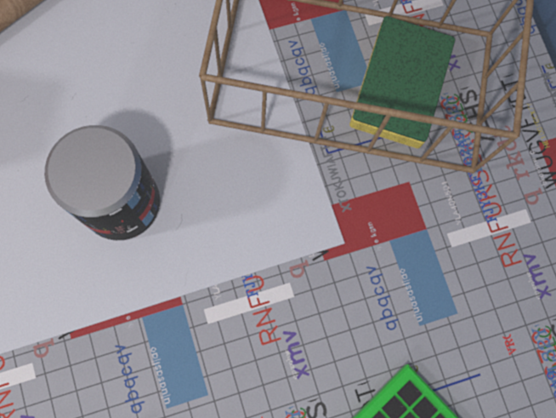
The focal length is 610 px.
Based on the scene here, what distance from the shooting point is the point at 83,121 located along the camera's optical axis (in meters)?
0.596

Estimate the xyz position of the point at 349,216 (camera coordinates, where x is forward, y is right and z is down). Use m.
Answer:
(0.587, 0.069, 0.007)

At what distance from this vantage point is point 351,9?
2.063 feet

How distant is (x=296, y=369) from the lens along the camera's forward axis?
552 millimetres

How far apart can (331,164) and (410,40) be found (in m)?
0.143

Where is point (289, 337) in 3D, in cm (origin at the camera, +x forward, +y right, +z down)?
(55.9, 1.0, 11.7)

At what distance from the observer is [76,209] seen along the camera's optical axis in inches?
18.30

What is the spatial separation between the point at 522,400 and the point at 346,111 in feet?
1.038

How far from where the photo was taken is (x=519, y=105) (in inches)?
19.90

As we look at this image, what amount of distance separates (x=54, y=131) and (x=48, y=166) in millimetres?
134

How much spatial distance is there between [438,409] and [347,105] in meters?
0.275

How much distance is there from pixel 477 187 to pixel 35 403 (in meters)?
0.454

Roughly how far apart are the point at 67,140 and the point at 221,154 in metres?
0.160

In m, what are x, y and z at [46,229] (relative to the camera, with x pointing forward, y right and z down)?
(0.570, -0.215, 0.019)

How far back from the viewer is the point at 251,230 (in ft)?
1.897

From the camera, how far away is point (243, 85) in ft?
1.639

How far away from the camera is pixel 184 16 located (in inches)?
24.62

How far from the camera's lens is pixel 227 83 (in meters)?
0.500
